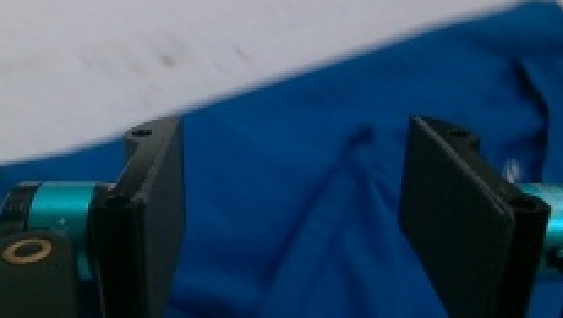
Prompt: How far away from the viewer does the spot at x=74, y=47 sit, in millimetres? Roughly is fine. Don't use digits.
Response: One hundred seventy-four millimetres

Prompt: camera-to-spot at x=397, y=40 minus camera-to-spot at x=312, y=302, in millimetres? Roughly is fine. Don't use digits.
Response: One hundred sixteen millimetres

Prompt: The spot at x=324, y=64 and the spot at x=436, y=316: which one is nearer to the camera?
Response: The spot at x=436, y=316

